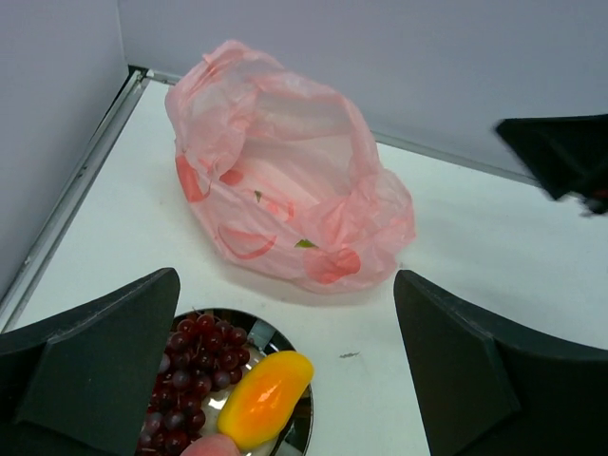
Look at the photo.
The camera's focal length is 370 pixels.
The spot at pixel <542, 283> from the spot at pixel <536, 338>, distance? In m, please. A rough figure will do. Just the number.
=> 0.64
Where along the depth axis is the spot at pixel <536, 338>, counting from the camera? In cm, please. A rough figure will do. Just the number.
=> 8
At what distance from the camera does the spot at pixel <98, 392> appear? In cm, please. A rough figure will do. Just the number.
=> 9
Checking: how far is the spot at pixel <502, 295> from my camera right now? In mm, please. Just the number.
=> 584
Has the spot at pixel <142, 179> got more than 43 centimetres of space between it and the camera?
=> Yes
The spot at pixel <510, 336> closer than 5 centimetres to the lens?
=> No
